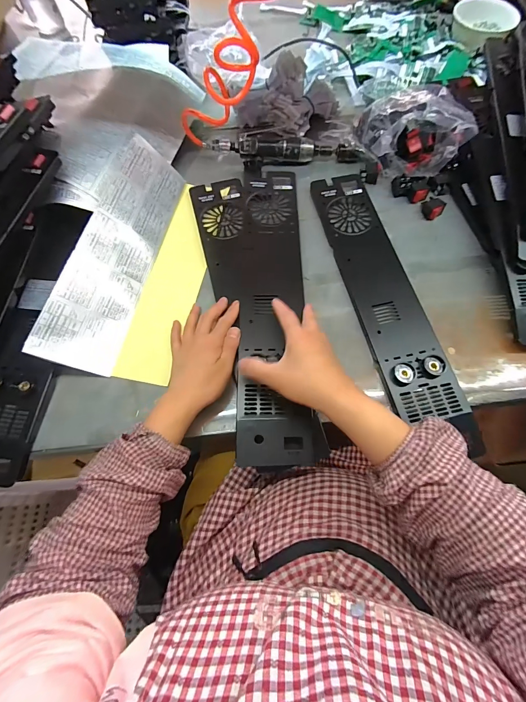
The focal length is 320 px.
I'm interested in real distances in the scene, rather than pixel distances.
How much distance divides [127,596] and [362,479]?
11.13 inches

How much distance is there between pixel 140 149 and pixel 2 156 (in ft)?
0.614

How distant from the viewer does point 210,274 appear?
510 mm

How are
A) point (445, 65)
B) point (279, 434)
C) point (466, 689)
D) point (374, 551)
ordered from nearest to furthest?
point (466, 689) → point (374, 551) → point (279, 434) → point (445, 65)

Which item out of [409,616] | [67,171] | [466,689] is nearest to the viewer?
[466,689]

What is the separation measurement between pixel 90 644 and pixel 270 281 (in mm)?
427

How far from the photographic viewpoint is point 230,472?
47.9cm

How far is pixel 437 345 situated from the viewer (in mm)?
452

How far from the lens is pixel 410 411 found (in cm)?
42.2

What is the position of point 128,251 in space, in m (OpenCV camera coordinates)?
(-0.209, -0.156, 0.493)

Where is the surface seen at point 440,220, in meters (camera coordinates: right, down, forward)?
(0.313, -0.232, 0.540)

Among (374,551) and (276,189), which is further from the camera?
(276,189)

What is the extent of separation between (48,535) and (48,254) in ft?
1.375

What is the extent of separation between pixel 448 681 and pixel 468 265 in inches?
20.41

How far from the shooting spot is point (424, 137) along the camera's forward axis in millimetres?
565

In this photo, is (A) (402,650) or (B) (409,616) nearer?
(A) (402,650)

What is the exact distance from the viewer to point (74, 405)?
450mm

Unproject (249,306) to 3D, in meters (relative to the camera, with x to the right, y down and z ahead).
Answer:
(-0.018, -0.067, 0.462)

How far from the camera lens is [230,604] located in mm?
253

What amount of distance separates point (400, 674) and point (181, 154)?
2.437 feet

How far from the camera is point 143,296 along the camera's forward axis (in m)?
0.501

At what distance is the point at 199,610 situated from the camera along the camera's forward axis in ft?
0.836

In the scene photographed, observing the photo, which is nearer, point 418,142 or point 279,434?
point 279,434
